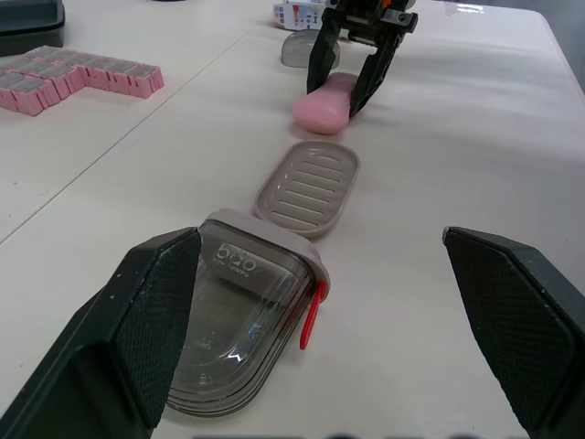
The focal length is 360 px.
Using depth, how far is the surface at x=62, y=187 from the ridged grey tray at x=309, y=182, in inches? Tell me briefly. Estimated: 7.4 inches.
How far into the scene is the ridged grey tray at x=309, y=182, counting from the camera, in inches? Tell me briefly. Roughly 10.7 inches from the viewpoint.
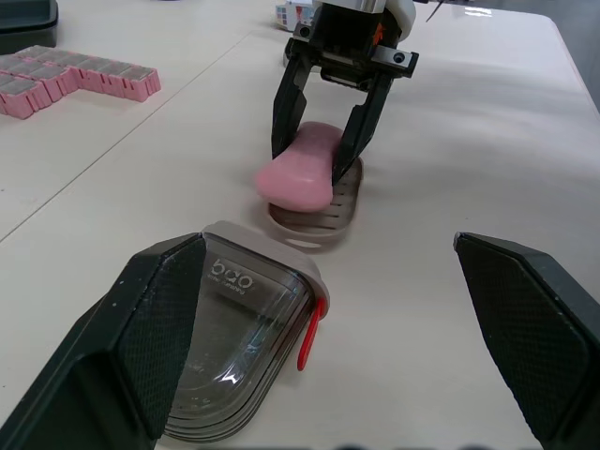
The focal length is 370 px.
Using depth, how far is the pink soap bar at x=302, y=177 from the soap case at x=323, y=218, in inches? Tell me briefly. Estimated: 1.3 inches.
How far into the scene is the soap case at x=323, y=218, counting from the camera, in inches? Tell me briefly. Roughly 9.7 inches from the viewpoint.
